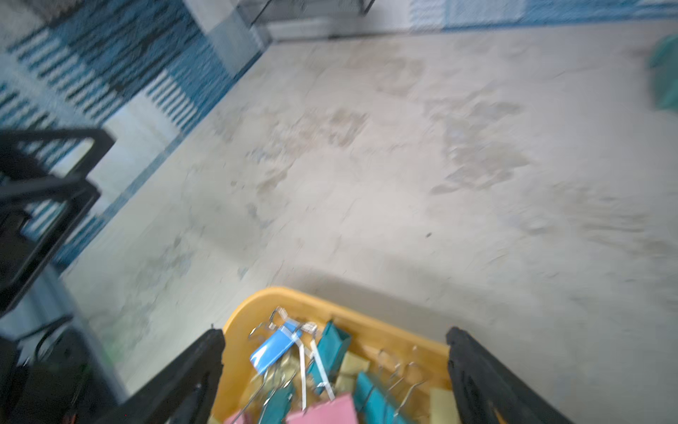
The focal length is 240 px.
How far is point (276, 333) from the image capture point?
23.8 centimetres

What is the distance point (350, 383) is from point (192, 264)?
28.3 centimetres

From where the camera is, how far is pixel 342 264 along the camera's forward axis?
28.9 centimetres

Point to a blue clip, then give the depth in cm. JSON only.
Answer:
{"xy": [273, 348], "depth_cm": 23.3}

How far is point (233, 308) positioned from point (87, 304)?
0.947 feet

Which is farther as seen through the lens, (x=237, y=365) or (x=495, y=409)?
(x=237, y=365)

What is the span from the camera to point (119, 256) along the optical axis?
42.4 cm

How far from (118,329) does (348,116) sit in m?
0.47

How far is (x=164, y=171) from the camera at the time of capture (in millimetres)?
527

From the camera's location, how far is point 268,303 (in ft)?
0.78

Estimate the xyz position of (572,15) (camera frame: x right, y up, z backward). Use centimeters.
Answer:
(38.9, 29.7, -38.9)

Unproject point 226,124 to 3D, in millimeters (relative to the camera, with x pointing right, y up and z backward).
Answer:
(-247, 182, -545)

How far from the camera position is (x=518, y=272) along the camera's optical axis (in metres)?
0.23

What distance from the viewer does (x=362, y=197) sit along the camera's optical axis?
32.8cm

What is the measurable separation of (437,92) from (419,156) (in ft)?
0.43

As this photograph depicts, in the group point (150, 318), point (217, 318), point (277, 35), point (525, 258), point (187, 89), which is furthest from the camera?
point (277, 35)

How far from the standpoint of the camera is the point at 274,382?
0.741 feet
